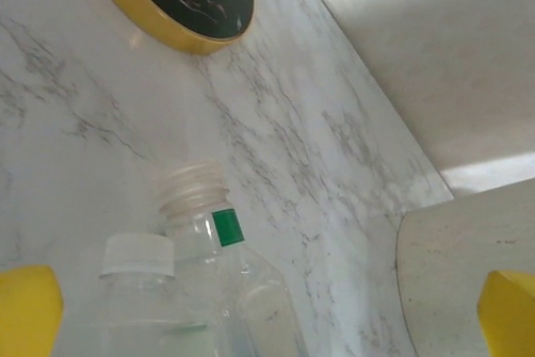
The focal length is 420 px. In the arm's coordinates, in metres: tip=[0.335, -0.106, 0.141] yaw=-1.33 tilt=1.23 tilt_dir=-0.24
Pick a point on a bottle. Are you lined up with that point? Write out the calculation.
Bottle: pixel (132, 356)
Going straight down, the gripper lands at: (11, 320)
Gap right in the picture: about 0.047 m
Gap up in the picture: about -0.010 m
Picture right, in the arm's axes = (cos(yaw), sin(yaw)) = (cos(-1.33), sin(-1.33)) = (0.238, -0.971)
Picture up, in the arm's axes = (-sin(yaw), cos(yaw)) = (0.971, 0.238)
Move = gap right * picture right + gap up * picture up = 0.047 * (0.238, -0.971) + (-0.010) * (0.971, 0.238) = (0.001, -0.048) m
Target = tip + move = (0.335, -0.106) + (0.001, -0.048) = (0.336, -0.154) m
Distance to move = sqrt(0.001^2 + (-0.048)^2) = 0.048 m
Lined up (within 0.02 m)? 0.048 >= 0.02, so no
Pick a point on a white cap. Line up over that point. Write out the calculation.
White cap: pixel (130, 252)
Going straight down, the gripper lands at: (11, 320)
Gap right in the picture: about 0.025 m
Gap up in the picture: about 0.029 m
Picture right, in the arm's axes = (cos(yaw), sin(yaw)) = (cos(-1.33), sin(-1.33)) = (0.238, -0.971)
Picture up, in the arm's axes = (-sin(yaw), cos(yaw)) = (0.971, 0.238)
Move = gap right * picture right + gap up * picture up = 0.025 * (0.238, -0.971) + 0.029 * (0.971, 0.238) = (0.034, -0.017) m
Target = tip + move = (0.335, -0.106) + (0.034, -0.017) = (0.369, -0.123) m
Distance to move = sqrt(0.034^2 + (-0.017)^2) = 0.038 m
Lined up already (within 0.02 m)? 0.038 >= 0.02, so no
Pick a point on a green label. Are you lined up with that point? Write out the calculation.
Green label: pixel (227, 225)
Going straight down, the gripper lands at: (11, 320)
Gap right in the picture: about 0.076 m
Gap up in the picture: about 0.052 m
Picture right, in the arm's axes = (cos(yaw), sin(yaw)) = (cos(-1.33), sin(-1.33)) = (0.238, -0.971)
Picture up, in the arm's axes = (-sin(yaw), cos(yaw)) = (0.971, 0.238)
Move = gap right * picture right + gap up * picture up = 0.076 * (0.238, -0.971) + 0.052 * (0.971, 0.238) = (0.069, -0.061) m
Target = tip + move = (0.335, -0.106) + (0.069, -0.061) = (0.404, -0.167) m
Distance to move = sqrt(0.069^2 + (-0.061)^2) = 0.092 m
Lined up (within 0.02 m)? 0.092 >= 0.02, so no
